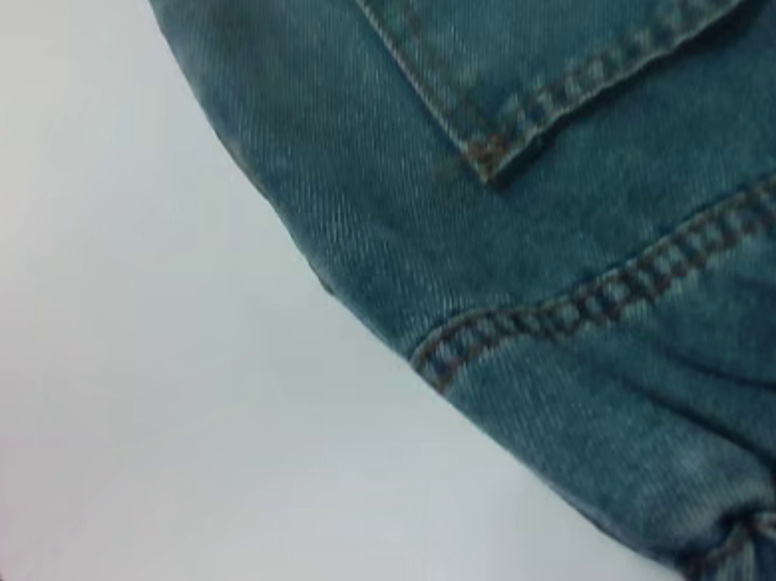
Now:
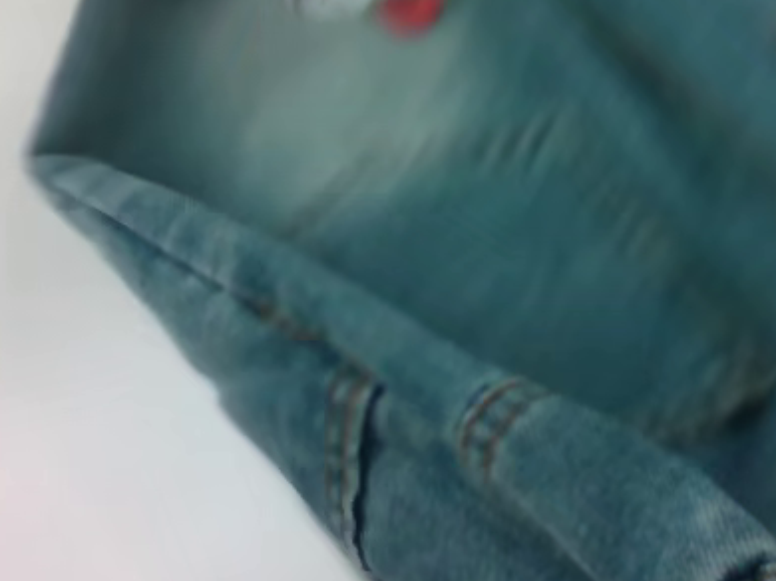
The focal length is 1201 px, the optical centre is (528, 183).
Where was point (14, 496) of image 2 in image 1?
[97, 83]
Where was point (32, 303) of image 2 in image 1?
out of view
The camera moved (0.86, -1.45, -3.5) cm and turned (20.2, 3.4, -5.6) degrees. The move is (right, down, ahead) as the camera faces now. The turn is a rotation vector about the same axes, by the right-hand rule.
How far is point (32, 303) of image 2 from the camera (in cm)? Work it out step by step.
Match in image 1: out of view, so can't triangulate
Depth ~ 36.9 cm
